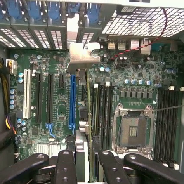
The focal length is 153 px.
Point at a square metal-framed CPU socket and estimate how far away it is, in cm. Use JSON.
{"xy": [131, 129], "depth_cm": 28.4}
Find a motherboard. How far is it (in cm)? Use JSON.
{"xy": [57, 116], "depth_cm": 28.1}
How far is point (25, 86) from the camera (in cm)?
26.5
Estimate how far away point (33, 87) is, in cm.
27.6
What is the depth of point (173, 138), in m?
0.285
